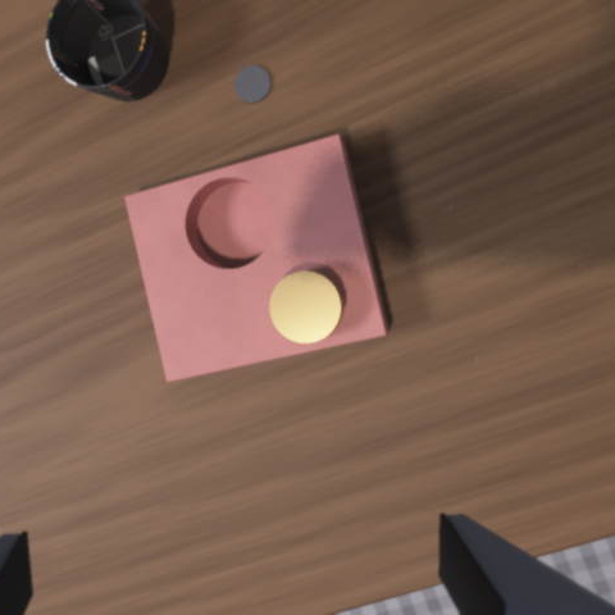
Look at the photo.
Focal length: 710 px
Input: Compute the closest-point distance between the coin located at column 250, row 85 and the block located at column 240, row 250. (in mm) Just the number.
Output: 34
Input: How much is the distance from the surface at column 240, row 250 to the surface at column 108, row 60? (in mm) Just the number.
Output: 133
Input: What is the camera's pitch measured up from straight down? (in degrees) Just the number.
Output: 10
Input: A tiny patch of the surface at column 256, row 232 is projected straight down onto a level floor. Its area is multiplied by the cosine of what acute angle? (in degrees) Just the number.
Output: 0
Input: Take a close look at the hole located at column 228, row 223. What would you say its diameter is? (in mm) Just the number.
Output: 48
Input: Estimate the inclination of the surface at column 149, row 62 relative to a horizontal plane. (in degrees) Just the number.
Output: 85
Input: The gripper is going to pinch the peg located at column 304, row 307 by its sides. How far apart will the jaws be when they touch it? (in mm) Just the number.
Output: 35
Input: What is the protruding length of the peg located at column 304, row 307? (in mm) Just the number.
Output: 15
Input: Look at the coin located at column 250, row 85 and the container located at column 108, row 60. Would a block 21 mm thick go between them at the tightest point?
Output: Yes
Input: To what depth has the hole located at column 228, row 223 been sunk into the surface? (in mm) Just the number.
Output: 21
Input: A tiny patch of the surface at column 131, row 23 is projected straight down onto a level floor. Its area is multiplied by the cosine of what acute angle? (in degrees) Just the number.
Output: 0
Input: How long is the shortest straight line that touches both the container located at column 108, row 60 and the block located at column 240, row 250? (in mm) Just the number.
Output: 53
